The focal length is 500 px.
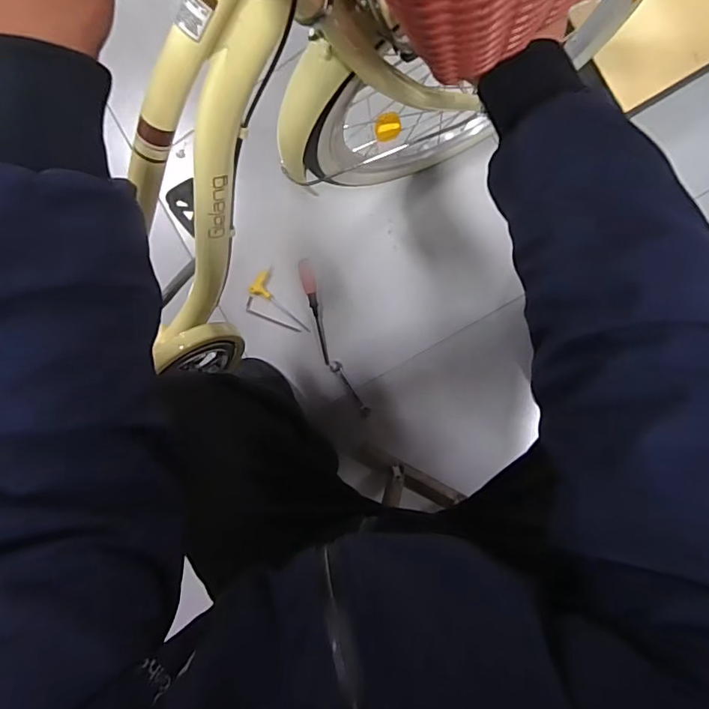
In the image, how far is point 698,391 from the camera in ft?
0.848

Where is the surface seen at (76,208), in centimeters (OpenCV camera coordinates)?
(-13.8, -7.2, 24.7)

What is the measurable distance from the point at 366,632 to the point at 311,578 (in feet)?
0.167

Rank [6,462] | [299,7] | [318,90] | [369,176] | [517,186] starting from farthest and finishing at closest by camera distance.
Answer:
[369,176] → [318,90] → [299,7] → [517,186] → [6,462]

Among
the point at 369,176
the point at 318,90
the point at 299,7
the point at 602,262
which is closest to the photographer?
the point at 602,262

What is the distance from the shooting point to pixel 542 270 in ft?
1.142

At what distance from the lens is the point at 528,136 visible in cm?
34.0

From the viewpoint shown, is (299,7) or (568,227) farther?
(299,7)

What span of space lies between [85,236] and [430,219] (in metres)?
0.731

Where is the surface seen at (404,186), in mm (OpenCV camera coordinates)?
(90, -304, 899)

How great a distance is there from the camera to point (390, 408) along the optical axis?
92.7 centimetres

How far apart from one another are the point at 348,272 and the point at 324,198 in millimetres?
139

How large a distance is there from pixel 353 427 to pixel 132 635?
68.9 centimetres

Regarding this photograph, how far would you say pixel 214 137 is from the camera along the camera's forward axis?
1.450ft

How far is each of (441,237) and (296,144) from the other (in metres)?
0.393

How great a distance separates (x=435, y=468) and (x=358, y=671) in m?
0.644

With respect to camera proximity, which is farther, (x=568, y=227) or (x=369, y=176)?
(x=369, y=176)

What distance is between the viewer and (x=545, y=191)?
1.092 feet

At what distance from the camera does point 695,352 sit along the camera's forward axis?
0.268m

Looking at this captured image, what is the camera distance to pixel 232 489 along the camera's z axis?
426 millimetres

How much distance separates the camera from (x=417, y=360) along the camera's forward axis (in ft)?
2.997

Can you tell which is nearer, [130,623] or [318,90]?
[130,623]

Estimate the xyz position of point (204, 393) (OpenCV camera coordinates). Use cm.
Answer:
(-15.1, 3.9, 49.9)
